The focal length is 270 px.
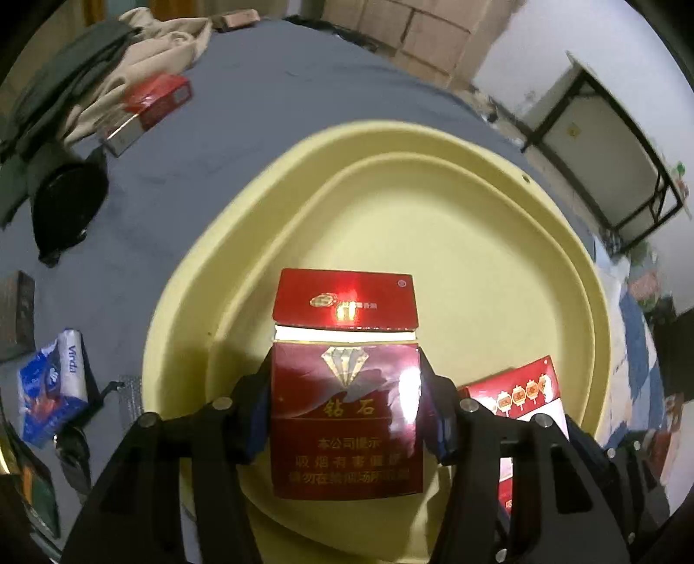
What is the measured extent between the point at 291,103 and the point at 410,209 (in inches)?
4.67

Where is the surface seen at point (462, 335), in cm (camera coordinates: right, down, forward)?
(5.8, 2.3, 12.2)

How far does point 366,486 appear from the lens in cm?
7.8

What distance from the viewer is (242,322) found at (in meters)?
0.097

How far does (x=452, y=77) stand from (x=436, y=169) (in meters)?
1.454

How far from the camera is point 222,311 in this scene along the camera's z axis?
0.091 m

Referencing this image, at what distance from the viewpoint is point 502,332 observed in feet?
0.410

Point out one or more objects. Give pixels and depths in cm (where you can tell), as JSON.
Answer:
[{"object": "blue tissue packet", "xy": [52, 385]}, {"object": "diamond emblem", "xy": [345, 361], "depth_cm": 9.4}, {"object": "pale yellow tray", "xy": [498, 242], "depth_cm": 14.3}]

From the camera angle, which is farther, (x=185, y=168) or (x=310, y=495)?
(x=185, y=168)

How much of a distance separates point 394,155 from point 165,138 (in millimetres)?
150

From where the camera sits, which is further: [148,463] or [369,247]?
[369,247]

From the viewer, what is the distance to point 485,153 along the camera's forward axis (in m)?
0.131

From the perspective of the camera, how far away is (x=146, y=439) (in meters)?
0.053

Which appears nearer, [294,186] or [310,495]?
[310,495]

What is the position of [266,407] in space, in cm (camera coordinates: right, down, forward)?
(-2.6, 4.0, 8.2)

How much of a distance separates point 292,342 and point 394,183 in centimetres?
10.0

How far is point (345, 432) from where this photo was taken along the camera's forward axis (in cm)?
8.4

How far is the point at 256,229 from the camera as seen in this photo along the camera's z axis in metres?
0.095
